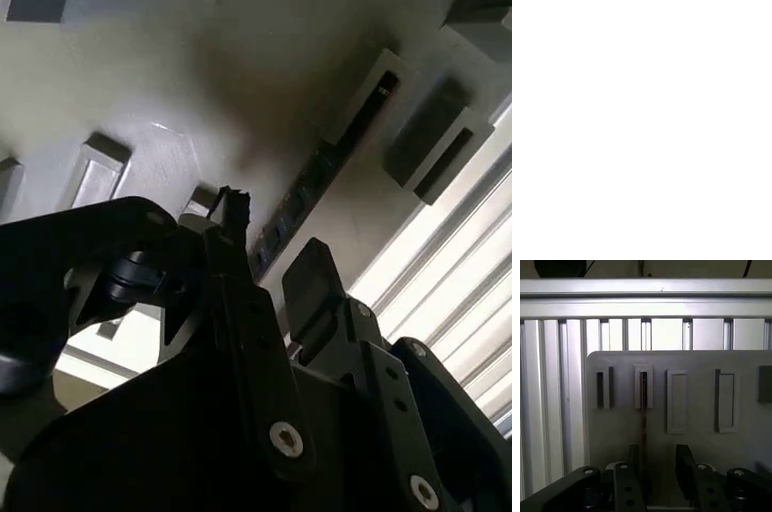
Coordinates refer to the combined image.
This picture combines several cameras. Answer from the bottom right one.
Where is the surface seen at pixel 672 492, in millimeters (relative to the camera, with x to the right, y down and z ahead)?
(25, 103, 200)

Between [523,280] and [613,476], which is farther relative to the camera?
[523,280]

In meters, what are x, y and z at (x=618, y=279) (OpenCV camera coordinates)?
(-0.026, -0.099, 0.192)

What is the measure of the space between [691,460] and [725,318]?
0.139 meters

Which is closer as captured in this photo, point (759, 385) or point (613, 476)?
point (613, 476)

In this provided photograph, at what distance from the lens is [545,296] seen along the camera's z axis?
193mm

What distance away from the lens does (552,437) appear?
0.199 meters

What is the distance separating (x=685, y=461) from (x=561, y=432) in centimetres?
12.6

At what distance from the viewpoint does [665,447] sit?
0.196m

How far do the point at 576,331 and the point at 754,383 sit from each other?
0.571 ft

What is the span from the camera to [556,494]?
8.4 centimetres

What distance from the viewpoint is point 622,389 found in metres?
0.190

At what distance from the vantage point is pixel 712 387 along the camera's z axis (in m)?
0.194

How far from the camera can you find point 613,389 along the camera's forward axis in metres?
0.189

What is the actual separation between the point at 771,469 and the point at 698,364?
12.6cm

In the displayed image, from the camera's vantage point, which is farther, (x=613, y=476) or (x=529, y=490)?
(x=529, y=490)

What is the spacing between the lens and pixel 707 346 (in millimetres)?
199

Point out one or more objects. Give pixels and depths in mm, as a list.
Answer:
- grey holder tray (701, 417): 195 mm
